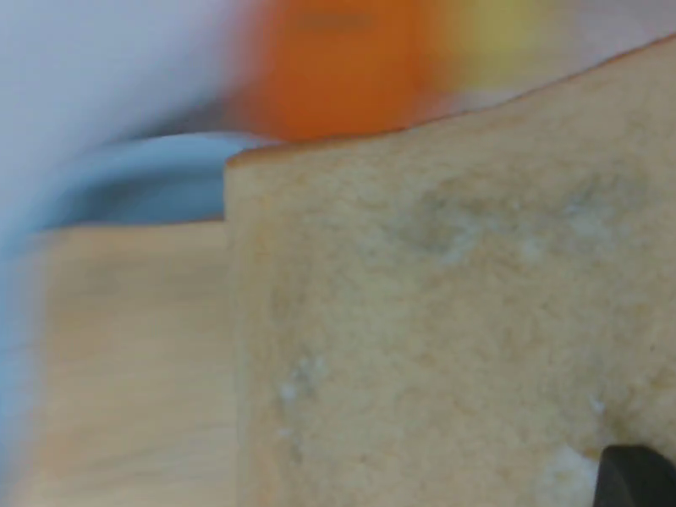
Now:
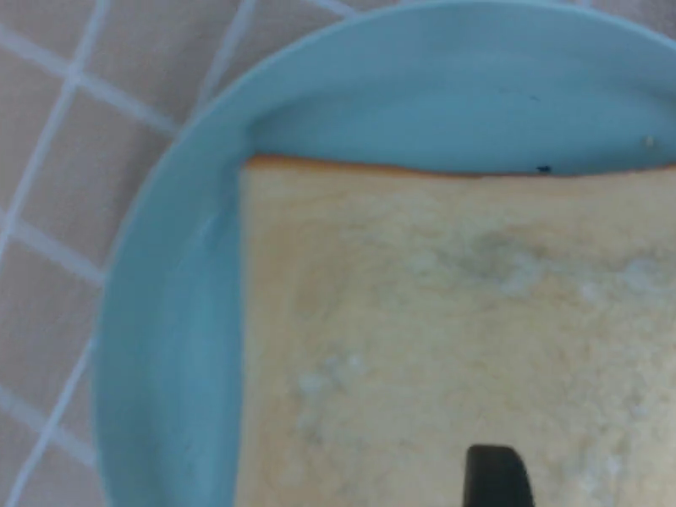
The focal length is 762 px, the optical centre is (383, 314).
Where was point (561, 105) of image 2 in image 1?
out of view
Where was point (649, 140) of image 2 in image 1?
out of view
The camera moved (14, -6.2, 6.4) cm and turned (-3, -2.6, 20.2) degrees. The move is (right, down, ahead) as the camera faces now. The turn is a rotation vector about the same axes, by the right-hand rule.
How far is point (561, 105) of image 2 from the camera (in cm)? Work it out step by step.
Same point in image 1: out of view, so can't triangulate
Estimated depth ≈ 18.1 cm
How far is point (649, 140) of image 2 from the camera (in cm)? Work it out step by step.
Same point in image 1: out of view, so can't triangulate
Estimated depth ≈ 17.5 cm
